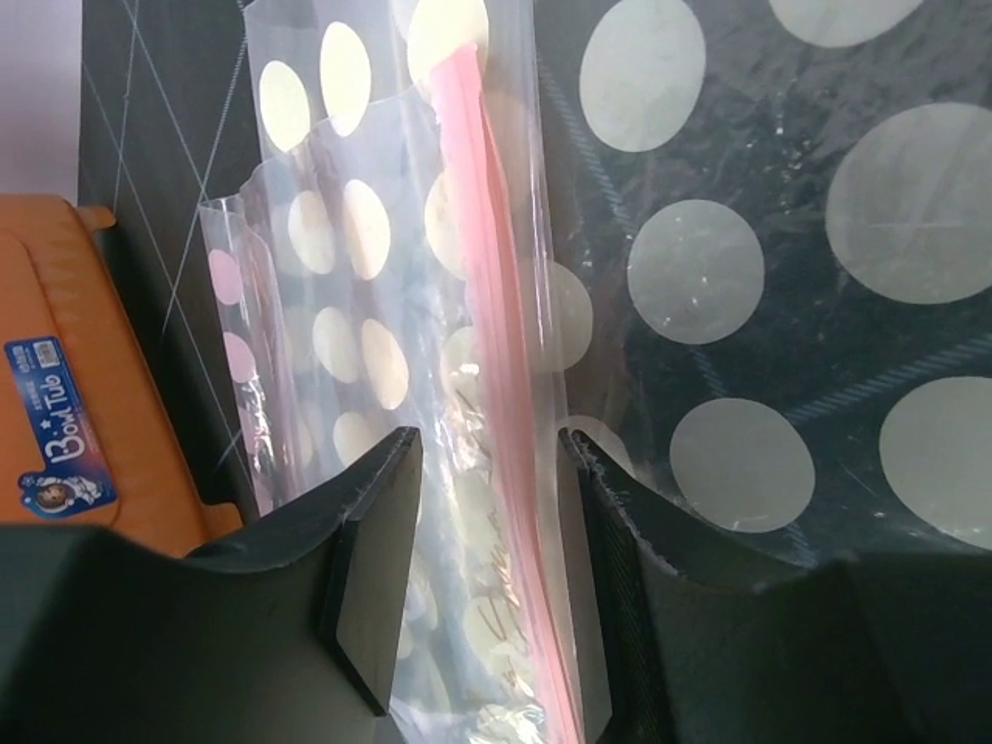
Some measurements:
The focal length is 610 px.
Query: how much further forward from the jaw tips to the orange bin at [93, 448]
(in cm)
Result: 11.4
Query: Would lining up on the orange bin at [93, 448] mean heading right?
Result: No.
